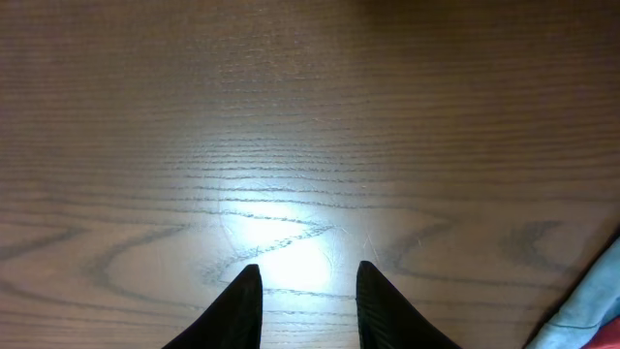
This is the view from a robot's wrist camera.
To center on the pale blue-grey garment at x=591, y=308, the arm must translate right.
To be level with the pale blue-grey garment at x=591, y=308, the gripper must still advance 9.7 cm.
